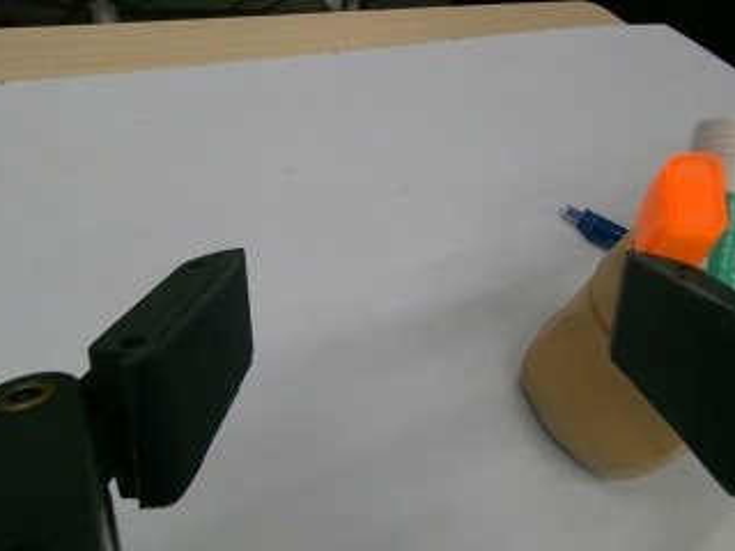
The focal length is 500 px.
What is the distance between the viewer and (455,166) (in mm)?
297

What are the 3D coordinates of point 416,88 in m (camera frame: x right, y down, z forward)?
(0.035, -0.130, 0.345)

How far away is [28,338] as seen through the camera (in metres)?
0.192

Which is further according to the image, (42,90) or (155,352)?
(42,90)

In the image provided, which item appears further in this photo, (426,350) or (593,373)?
(426,350)

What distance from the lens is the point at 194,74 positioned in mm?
313

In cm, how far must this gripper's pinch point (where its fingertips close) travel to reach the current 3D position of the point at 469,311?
12.5

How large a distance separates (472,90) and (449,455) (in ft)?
0.876

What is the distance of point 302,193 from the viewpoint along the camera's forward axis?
10.32 inches

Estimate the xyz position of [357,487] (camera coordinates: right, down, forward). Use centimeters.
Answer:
(-0.3, 7.5, 17.5)

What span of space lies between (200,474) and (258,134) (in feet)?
0.616

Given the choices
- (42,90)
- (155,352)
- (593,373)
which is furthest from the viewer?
(42,90)

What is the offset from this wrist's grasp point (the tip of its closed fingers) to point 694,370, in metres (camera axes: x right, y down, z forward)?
(0.039, 0.014, -0.030)

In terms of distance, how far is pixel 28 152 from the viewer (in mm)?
251

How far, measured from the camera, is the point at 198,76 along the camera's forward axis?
0.313 m

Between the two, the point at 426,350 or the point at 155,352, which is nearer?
the point at 155,352

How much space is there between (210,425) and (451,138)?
10.50 inches

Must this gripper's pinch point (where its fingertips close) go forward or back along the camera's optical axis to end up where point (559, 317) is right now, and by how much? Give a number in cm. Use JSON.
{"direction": "forward", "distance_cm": 7.3}

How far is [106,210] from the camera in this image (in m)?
0.236

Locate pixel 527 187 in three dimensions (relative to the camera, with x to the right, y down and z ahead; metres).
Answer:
(0.097, -0.053, 0.295)

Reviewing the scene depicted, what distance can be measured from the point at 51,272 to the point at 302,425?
0.400ft

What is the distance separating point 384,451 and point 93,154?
0.668 feet

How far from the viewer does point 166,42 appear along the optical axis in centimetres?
36.7

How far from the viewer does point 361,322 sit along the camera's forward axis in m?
0.219

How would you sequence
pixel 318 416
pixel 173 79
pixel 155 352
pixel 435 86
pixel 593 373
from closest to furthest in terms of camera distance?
pixel 155 352
pixel 593 373
pixel 318 416
pixel 173 79
pixel 435 86

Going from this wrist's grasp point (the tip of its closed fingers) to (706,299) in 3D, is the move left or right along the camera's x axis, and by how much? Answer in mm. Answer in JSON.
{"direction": "right", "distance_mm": 39}

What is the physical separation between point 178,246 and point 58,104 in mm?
122
